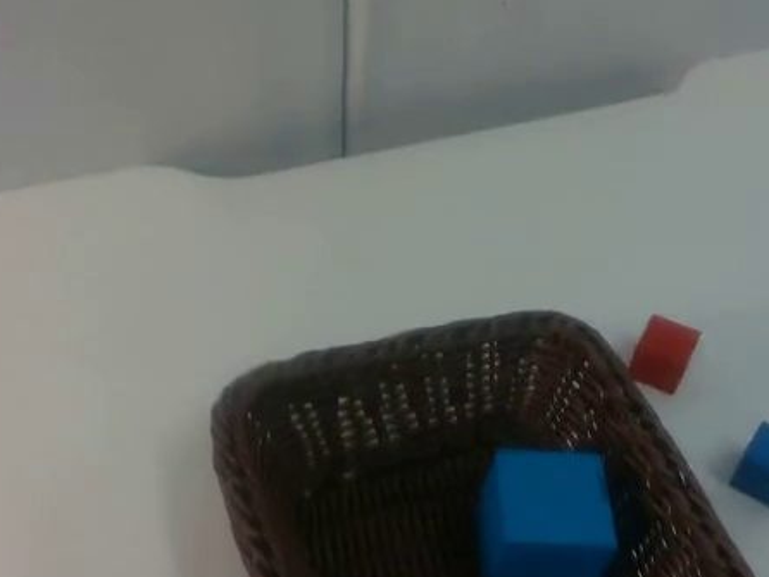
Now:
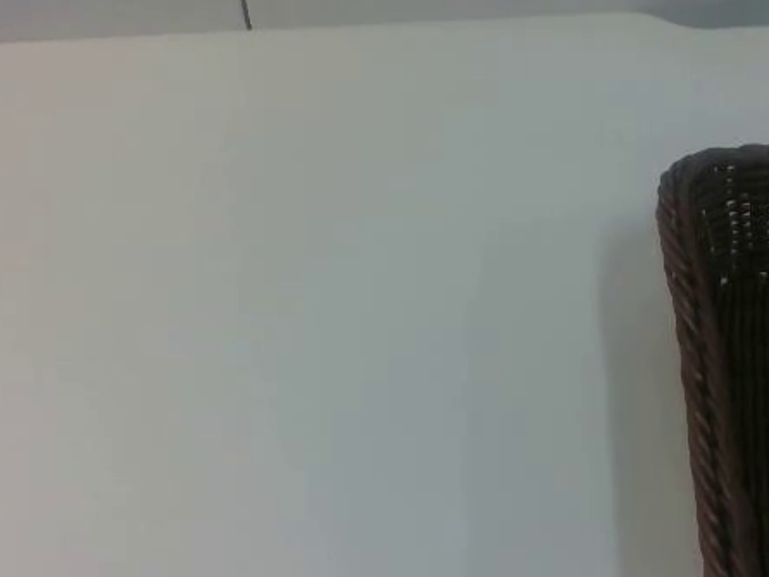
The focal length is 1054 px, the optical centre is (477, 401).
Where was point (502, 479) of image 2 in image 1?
out of view
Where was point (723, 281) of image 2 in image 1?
[306, 494]
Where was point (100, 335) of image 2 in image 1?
out of view
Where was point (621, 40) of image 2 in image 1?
[144, 202]
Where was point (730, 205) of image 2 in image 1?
[295, 420]
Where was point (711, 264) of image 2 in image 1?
[289, 482]
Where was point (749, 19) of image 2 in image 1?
[280, 155]
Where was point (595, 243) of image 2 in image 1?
[156, 472]
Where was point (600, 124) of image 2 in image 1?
[137, 314]
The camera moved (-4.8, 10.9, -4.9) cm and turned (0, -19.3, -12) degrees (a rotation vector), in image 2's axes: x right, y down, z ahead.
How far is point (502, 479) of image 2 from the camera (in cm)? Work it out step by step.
In image 1: out of view, so can't triangulate
Depth by eye ≈ 48.9 cm
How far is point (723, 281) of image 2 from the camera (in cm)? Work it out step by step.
In image 1: (306, 494)
Lens distortion: small
With the camera's turn undone = (306, 494) rotated by (0, 19.3, 12) degrees = (646, 494)
Disparity in y = 494 - 281 = 213 px
Pixels from centre = 494 - 401 = 93 px
Depth = (focal length · move down - pixels from centre · move ahead) / disparity = (1054 · 10.9 - 93 · (-4.9)) / 213 = (11488.6 - (-455.7)) / 213 = 11944.3 / 213 = 56.1 cm
